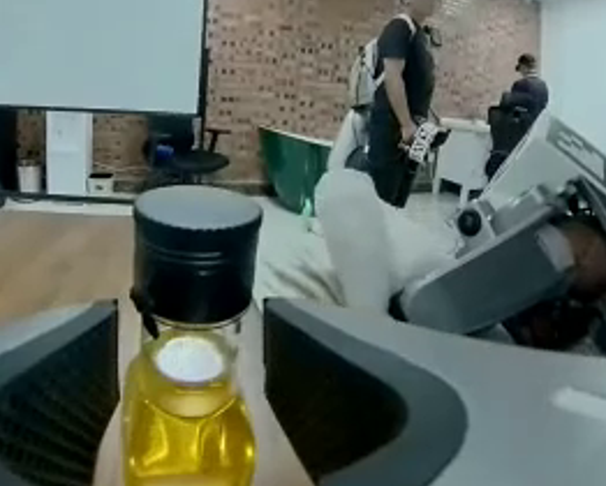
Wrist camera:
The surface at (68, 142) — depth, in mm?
1998 mm

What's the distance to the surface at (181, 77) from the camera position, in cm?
132.6 cm

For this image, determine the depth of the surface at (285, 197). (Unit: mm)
2933 mm

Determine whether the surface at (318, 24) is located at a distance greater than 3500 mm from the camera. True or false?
false

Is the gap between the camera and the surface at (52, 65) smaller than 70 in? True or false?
true

